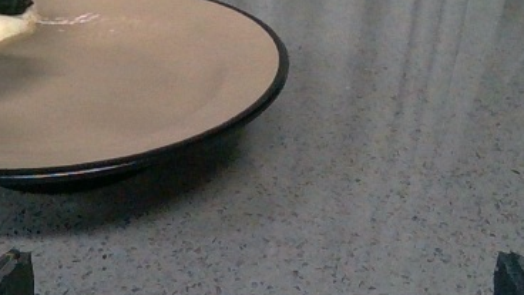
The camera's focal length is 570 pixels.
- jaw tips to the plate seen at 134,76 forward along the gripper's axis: 222 millimetres
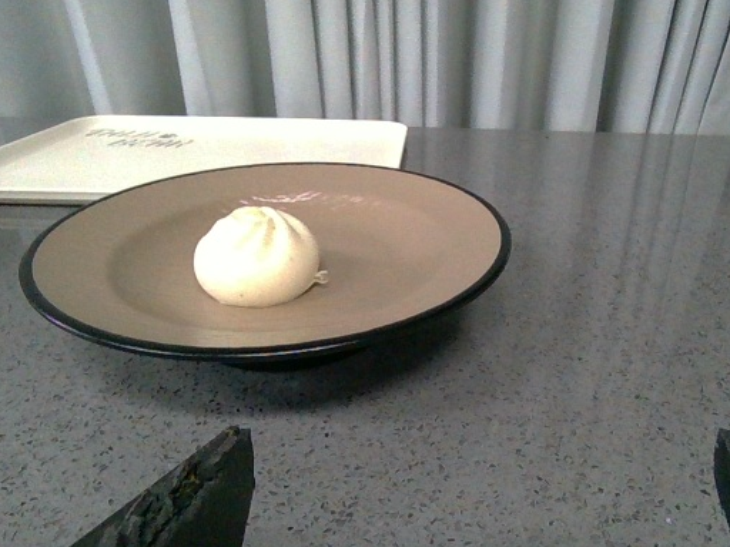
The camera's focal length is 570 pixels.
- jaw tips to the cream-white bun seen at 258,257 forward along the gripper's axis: 153 millimetres
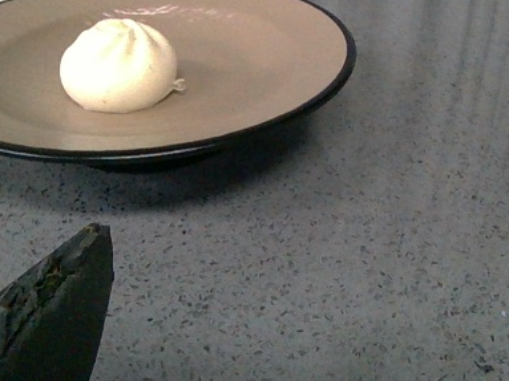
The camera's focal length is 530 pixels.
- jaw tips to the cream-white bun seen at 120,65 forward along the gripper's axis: 153 millimetres
